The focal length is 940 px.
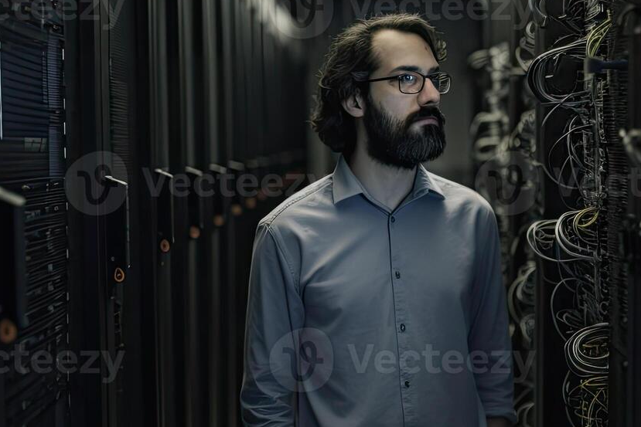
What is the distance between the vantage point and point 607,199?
1.86m

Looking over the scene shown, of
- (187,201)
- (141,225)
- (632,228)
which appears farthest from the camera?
(187,201)

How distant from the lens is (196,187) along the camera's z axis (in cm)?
293

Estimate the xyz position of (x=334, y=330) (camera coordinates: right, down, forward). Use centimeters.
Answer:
(3, 25, 199)

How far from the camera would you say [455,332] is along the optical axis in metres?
2.04

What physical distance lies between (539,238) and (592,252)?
26 centimetres

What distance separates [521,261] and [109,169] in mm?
1390

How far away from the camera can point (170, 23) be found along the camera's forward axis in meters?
2.67

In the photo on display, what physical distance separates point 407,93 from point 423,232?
1.04 feet

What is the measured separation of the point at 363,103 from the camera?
6.98ft

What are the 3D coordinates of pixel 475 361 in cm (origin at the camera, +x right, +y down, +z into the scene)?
(35, 34, 212)

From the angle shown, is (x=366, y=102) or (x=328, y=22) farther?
(x=328, y=22)

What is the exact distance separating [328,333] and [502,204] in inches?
55.6

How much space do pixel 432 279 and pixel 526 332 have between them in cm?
88

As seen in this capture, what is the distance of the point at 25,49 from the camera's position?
1.60 m

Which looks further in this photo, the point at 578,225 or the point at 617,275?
the point at 578,225

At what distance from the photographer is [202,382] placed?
10.8ft

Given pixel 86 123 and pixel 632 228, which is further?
pixel 86 123

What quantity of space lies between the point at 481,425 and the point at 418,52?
2.78 feet

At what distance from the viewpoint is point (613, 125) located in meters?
1.85

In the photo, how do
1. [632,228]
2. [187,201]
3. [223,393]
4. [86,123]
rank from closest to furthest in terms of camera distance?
[632,228]
[86,123]
[187,201]
[223,393]

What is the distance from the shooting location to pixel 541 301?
2.41 metres

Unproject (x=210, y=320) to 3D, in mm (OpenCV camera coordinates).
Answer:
(-396, 389, 3402)
